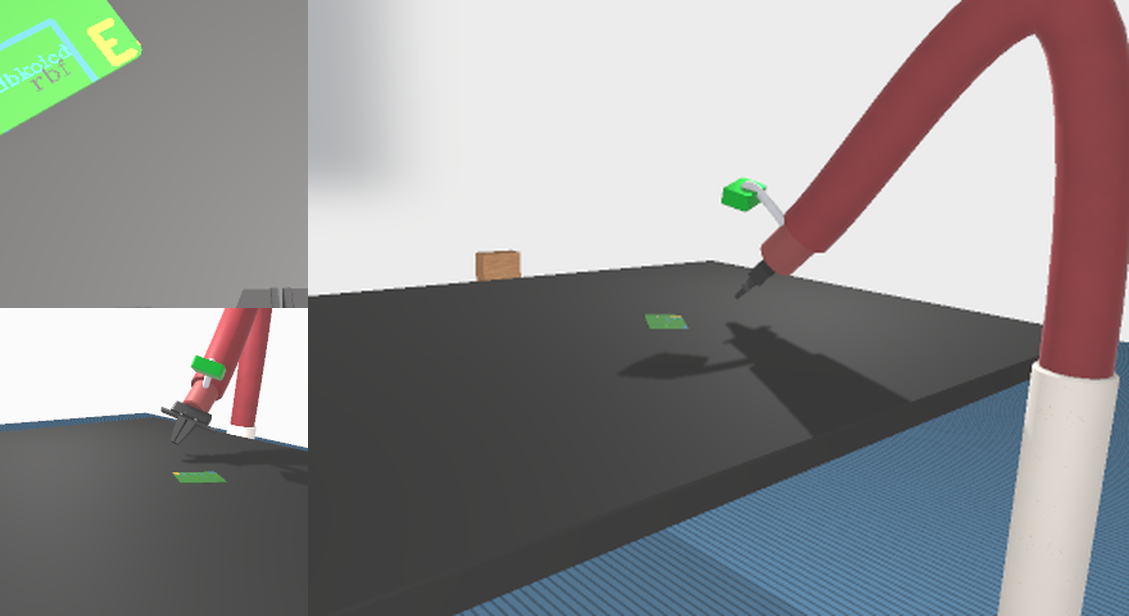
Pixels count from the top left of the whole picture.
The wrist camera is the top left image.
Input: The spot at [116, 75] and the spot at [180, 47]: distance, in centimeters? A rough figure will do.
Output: Approximately 2cm.
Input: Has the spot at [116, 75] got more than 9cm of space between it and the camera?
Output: Yes.
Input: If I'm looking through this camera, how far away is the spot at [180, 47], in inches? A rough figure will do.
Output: Approximately 8in.
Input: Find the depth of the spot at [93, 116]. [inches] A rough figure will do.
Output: Approximately 7in.
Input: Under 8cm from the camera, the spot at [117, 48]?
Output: No.
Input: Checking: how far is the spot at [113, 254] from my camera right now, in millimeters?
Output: Approximately 175mm.
